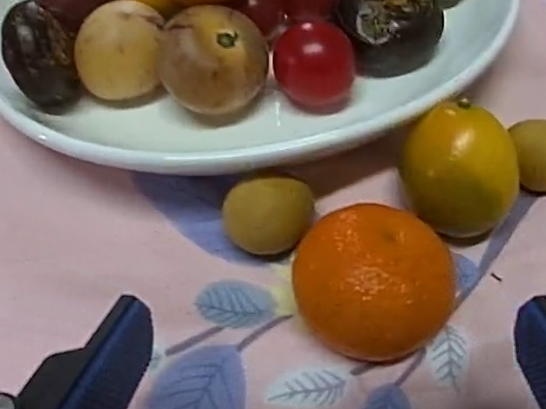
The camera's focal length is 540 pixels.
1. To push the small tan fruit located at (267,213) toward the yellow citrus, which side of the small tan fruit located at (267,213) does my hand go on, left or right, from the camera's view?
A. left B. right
A.
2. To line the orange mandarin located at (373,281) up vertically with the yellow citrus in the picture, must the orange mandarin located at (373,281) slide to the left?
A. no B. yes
A.
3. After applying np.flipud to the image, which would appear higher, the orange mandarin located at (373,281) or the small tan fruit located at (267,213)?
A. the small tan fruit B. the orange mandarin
B.
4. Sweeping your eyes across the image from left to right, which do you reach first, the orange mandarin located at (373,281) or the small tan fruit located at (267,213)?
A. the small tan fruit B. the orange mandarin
A.
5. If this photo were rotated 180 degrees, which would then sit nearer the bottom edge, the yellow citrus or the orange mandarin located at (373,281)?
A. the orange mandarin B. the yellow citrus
B.
